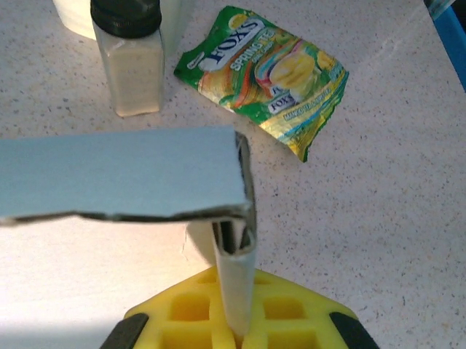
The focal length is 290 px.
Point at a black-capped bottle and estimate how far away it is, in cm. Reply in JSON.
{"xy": [132, 59], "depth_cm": 19.3}
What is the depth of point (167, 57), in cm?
29.6
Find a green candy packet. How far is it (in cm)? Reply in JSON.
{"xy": [266, 73], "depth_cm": 27.1}
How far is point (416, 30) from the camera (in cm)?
42.7
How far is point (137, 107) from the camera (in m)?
0.25
